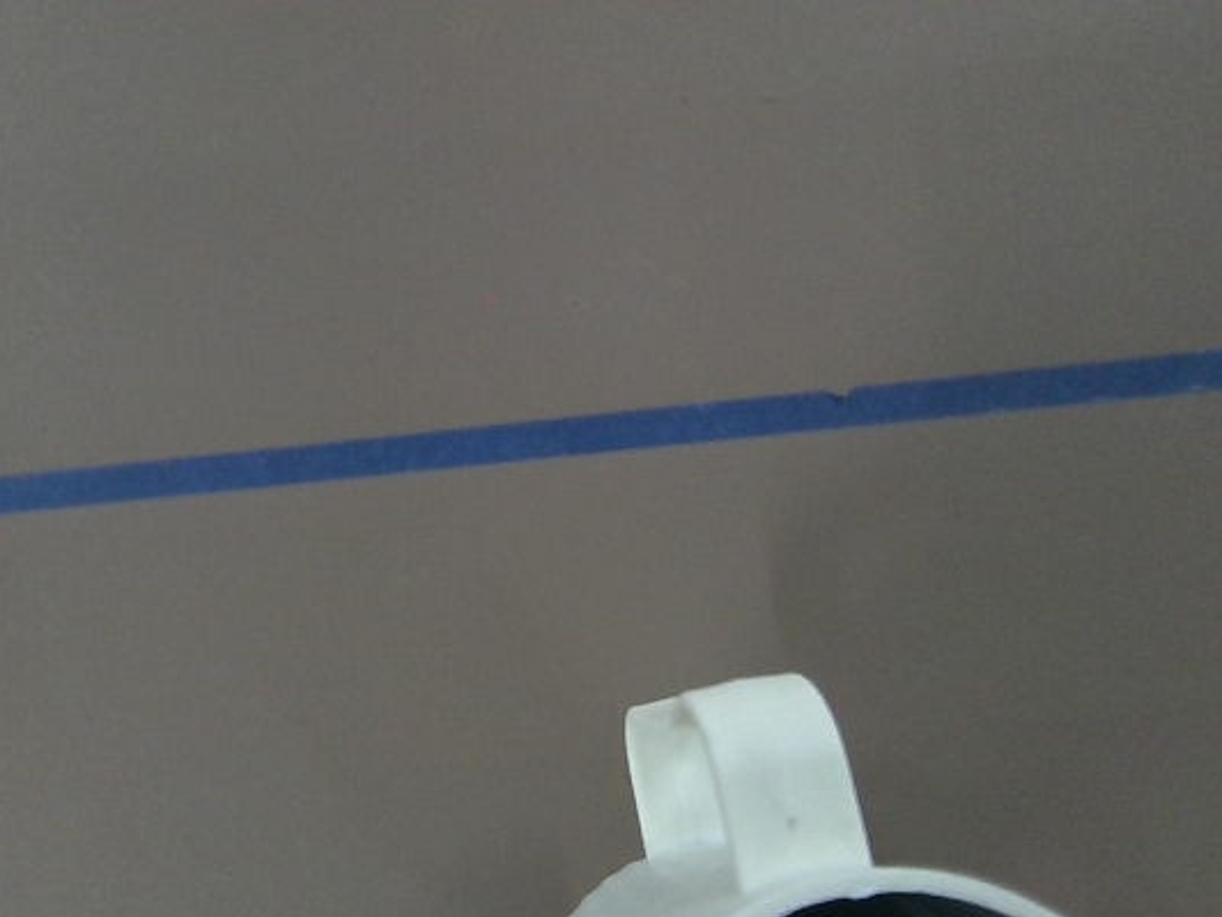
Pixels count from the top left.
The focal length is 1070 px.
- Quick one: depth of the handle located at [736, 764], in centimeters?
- From the viewpoint of this photo, the handle located at [736, 764] is 15.0 cm away.
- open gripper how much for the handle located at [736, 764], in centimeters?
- Edge to edge, the handle located at [736, 764] spans 2.9 cm.
